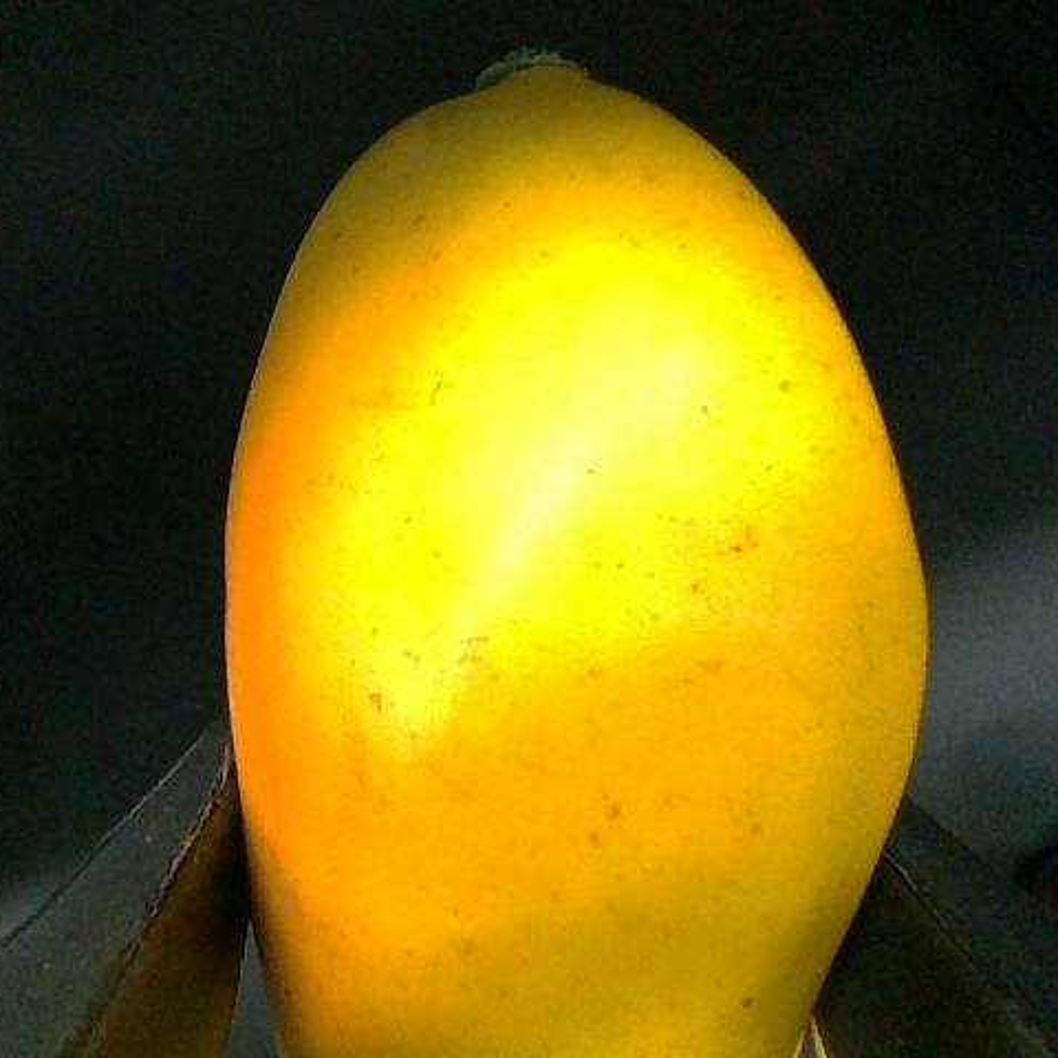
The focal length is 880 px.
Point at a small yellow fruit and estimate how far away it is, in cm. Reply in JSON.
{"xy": [578, 622], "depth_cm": 6.0}
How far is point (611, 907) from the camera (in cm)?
6.2
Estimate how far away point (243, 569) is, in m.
0.073
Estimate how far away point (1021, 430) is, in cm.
25.8
